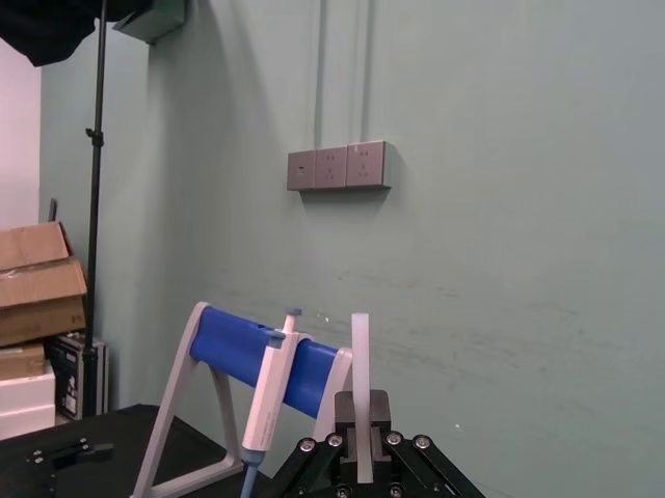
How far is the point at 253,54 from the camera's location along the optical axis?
1071mm

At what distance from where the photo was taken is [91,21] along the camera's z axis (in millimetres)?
1183

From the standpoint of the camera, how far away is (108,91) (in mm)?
1641

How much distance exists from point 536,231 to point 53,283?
1.711m

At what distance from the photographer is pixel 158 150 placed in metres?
1.379

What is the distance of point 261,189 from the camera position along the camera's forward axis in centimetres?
104.7

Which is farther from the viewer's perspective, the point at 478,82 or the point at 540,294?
the point at 478,82

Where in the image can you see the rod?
(361, 358)

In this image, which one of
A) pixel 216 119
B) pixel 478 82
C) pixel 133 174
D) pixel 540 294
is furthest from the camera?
pixel 133 174

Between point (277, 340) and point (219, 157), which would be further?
point (219, 157)

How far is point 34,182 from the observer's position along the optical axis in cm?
224.6

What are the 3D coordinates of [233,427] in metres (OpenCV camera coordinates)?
(-0.162, 0.270, 0.637)

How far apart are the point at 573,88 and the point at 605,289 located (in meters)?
0.304

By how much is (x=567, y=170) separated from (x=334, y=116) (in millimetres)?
487

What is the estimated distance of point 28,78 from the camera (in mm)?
2180

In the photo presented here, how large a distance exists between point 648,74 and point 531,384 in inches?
18.75

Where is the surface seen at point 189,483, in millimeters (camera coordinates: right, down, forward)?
(-209, 326, 578)

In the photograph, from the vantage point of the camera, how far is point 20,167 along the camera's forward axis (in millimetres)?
2192
